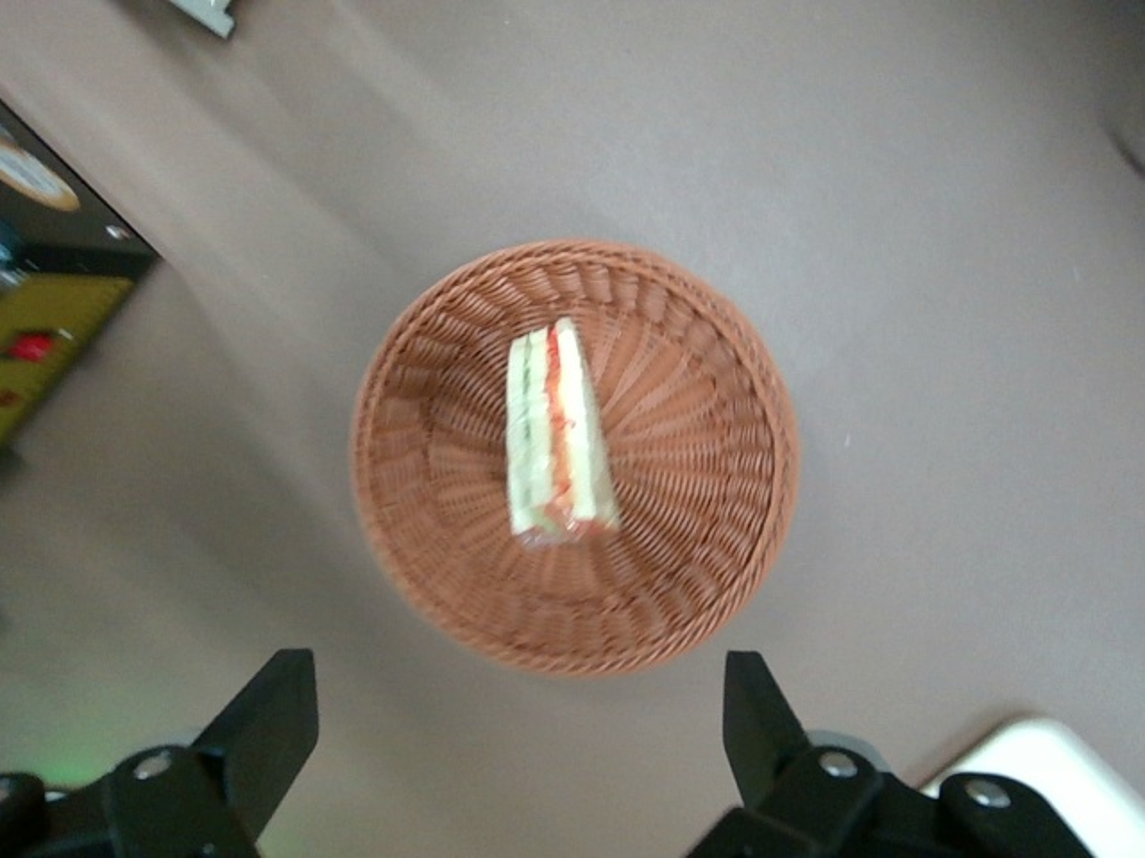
Measure the width of the basket from the image. Measure in cm. Return JSON.
=> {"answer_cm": 29.0}
If I'm looking through this camera, how far away is the basket in cm? Return JSON.
=> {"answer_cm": 48.3}
